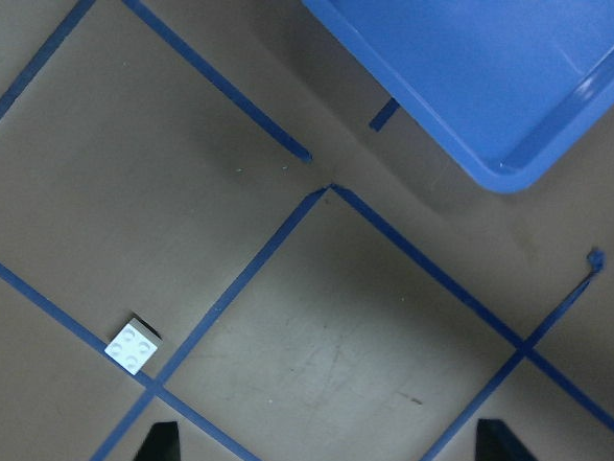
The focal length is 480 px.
In the tool frame, the blue tray seen at (x=503, y=78) is offset from the fingertips by 0.167 m to the right, 0.178 m up and 0.267 m forward.
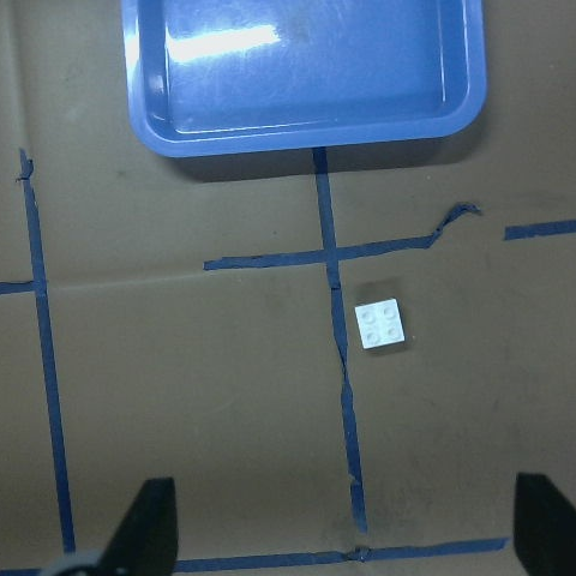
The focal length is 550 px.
In the tool frame, the blue tray seen at (x=231, y=75) is offset from the fingertips by 0.069 m to the left, 0.201 m up and 0.301 m forward.
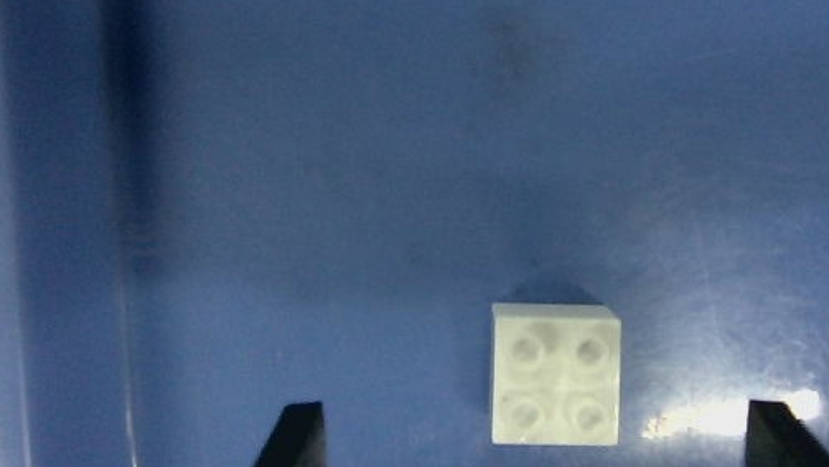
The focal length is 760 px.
In the tool frame, the blue tray seen at (x=356, y=45) is offset from the fingertips by 0.046 m to the left, 0.079 m up and 0.057 m forward.
